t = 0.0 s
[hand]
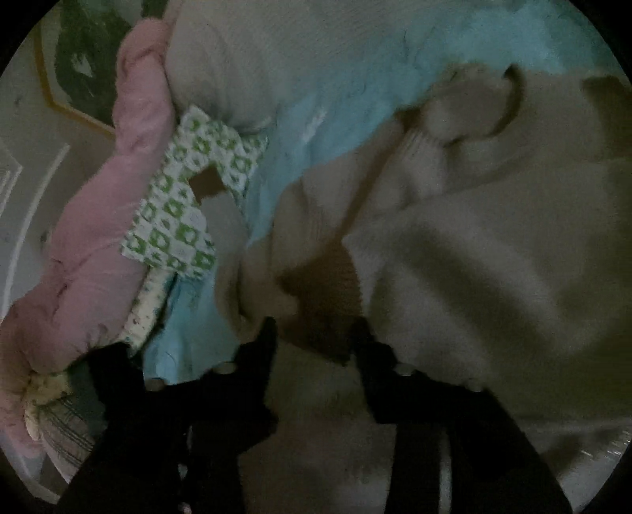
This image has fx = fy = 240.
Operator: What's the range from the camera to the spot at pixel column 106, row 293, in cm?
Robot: Roughly 39.5 cm.
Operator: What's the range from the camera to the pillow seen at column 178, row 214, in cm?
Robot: Close to 43.9 cm.
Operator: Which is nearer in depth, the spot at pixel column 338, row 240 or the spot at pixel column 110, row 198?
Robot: It's the spot at pixel column 338, row 240.
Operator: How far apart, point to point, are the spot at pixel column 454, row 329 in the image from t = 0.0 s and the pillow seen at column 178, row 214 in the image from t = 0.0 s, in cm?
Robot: Approximately 49.9 cm.
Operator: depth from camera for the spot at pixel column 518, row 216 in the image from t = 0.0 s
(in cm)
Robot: About 11.1 cm from the camera.
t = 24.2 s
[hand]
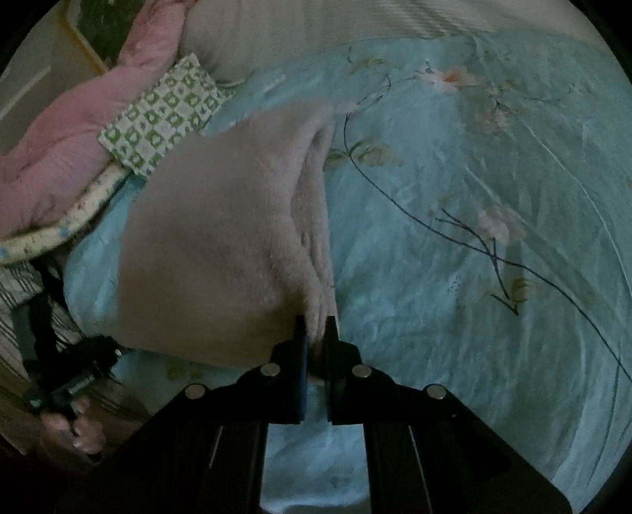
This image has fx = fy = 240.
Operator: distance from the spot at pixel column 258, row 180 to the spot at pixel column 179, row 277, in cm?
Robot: roughly 8.4 cm
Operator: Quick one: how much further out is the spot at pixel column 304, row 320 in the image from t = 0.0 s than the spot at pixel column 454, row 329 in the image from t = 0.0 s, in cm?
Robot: Around 9.8 cm, I think.
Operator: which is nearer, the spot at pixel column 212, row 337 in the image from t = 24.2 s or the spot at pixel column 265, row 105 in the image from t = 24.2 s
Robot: The spot at pixel column 212, row 337 in the image from t = 24.2 s is nearer.
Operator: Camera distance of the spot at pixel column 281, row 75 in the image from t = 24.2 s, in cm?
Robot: Approximately 44.4 cm.
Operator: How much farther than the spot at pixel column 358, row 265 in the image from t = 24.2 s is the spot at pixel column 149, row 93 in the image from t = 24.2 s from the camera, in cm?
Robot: The spot at pixel column 149, row 93 in the image from t = 24.2 s is 25.3 cm farther back.
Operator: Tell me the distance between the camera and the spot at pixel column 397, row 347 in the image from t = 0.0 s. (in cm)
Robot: It's roughly 15.0 cm from the lens.
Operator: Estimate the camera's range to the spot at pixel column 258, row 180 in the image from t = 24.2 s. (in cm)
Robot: That's 14.8 cm.
